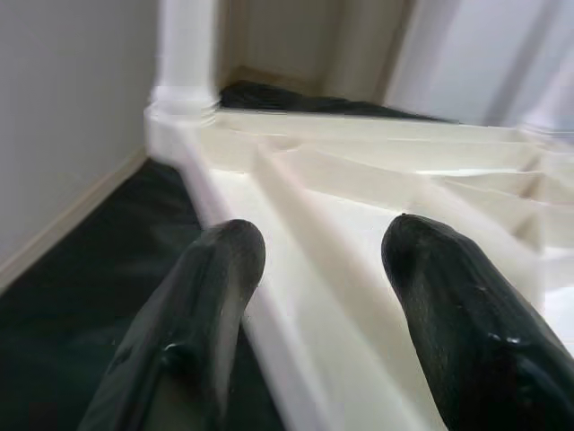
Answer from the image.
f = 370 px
Tell which is farther away: the spot at pixel [143, 328] or the spot at pixel [265, 216]. Answer in a sentence.
Of the spot at pixel [143, 328] and the spot at pixel [265, 216], the one with the larger depth is the spot at pixel [265, 216].

From where this photo was taken, how far away is the spot at pixel [227, 262]? Answer in a sentence.
The camera depth at the spot at pixel [227, 262] is 7.5cm.

Check whether the distance from the camera to the spot at pixel [296, 236] exceeds 30cm. True or false?
false

Distance of the spot at pixel [425, 347] from the lens? Answer in a sentence.
The distance between the lens and the spot at pixel [425, 347] is 7.3cm.

Check which of the spot at pixel [323, 313] and the spot at pixel [430, 351] is farther from the camera. Answer in a sentence.
Out of the spot at pixel [323, 313] and the spot at pixel [430, 351], the one further from the camera is the spot at pixel [323, 313].

